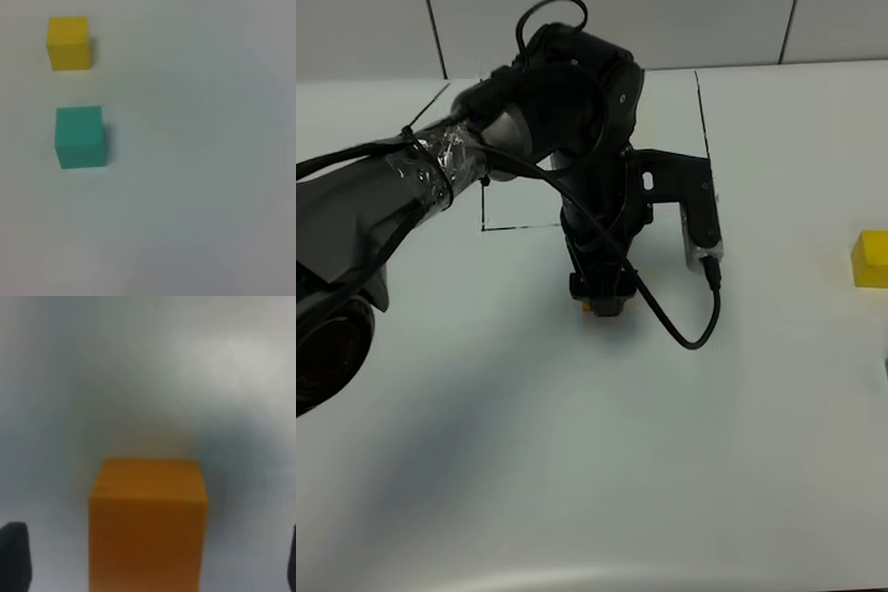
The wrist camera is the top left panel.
the yellow cube @ x=69, y=43 lateral position vs fingertips (cm; count right as positive): -5.6
the teal cube @ x=79, y=136 left/right of gripper: left
remaining stroke from fingertips to the teal cube @ x=79, y=136 (cm): 24.0
fingertip advance needed to reach the yellow cube @ x=69, y=43 (cm): 34.3
